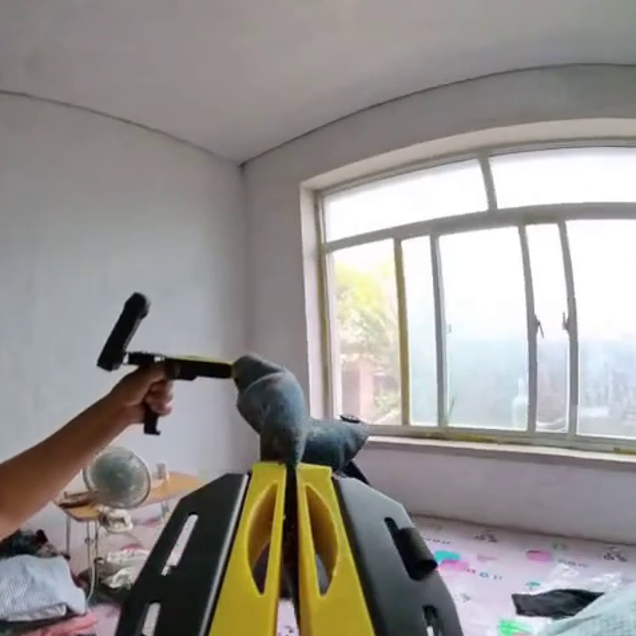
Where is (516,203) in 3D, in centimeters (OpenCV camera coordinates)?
(115.1, -74.9, 210.5)

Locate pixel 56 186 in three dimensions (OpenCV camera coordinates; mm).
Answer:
(-1445, -892, 1880)

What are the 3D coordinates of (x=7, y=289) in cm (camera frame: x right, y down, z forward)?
(-158.7, -29.5, 159.9)

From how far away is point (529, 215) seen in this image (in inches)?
80.92

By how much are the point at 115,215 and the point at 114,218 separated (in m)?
0.019

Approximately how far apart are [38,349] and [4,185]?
0.973m

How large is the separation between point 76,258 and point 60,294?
0.234 metres

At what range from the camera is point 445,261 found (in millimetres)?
2330

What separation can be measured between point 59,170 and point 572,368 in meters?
3.078

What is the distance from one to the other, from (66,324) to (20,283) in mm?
343

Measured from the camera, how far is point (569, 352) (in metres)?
1.848

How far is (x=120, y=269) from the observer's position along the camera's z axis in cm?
212.8

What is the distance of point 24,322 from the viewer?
1.640 m

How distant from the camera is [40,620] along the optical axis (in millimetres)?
616

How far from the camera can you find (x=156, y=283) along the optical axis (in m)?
2.311

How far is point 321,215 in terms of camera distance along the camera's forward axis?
2.887 m

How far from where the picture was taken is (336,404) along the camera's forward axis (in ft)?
8.676

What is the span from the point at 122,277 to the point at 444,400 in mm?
2091
